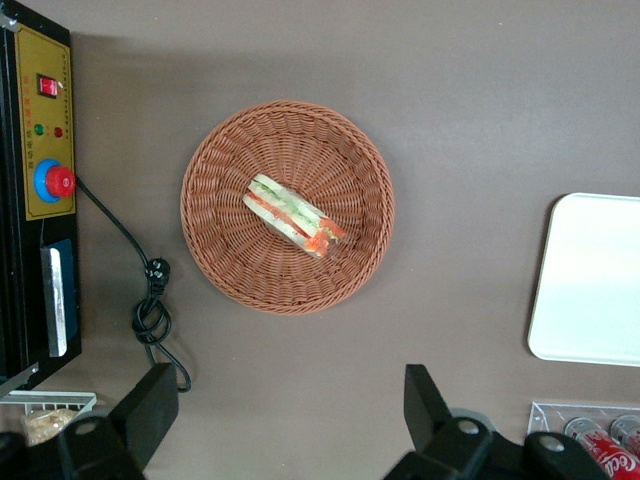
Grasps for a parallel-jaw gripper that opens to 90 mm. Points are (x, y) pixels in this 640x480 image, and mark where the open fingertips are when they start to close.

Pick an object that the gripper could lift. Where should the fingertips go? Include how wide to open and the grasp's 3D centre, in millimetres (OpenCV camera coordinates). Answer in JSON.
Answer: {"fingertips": [[136, 295], [174, 290]], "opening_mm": 61, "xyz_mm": [-261, 74, 602]}

